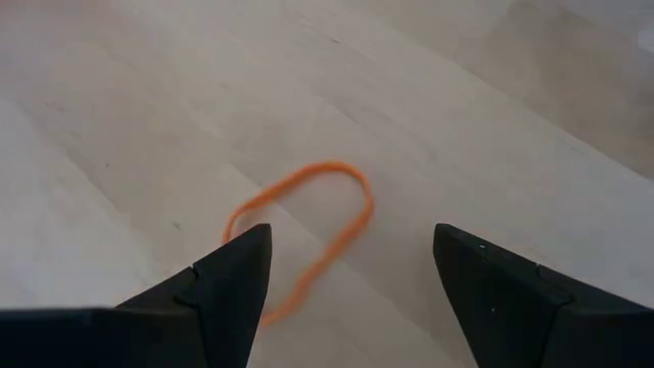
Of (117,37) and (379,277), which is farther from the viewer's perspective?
(117,37)

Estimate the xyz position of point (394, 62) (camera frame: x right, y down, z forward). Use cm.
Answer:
(3.1, -5.3, 14.6)

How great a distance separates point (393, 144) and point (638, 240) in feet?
0.301

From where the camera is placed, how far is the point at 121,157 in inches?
5.97

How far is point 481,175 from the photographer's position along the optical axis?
0.129 metres

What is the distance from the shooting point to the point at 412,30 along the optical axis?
149 millimetres

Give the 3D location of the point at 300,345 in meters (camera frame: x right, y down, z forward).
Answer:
(-0.009, 0.059, 0.121)

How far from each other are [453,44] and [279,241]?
0.113 metres

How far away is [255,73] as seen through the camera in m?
0.154

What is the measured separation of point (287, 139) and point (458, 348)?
0.102 metres

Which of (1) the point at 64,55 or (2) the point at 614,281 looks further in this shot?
(1) the point at 64,55

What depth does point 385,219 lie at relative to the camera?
0.423 ft

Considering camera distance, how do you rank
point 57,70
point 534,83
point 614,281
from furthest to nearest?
point 57,70 > point 534,83 > point 614,281

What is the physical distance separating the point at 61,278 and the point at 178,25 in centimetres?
12.9

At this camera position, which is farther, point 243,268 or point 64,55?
point 64,55

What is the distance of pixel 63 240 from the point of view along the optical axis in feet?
0.474

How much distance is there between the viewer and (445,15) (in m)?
0.149

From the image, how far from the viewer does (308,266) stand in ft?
0.420

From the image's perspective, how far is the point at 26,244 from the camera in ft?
0.480

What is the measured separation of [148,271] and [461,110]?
14.5 centimetres

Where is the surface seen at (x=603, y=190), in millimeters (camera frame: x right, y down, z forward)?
(103, 3, 121)

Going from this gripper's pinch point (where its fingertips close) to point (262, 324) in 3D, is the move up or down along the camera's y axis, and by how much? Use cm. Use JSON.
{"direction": "down", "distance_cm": 3.5}

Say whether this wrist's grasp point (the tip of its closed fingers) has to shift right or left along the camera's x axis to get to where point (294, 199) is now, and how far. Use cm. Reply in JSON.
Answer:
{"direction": "left", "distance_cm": 2.3}

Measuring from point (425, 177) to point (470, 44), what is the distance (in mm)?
64

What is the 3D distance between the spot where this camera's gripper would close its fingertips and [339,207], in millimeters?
26

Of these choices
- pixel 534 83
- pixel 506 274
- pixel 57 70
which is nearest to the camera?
pixel 506 274

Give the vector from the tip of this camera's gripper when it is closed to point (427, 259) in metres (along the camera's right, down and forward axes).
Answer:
(0.027, 0.010, 0.014)
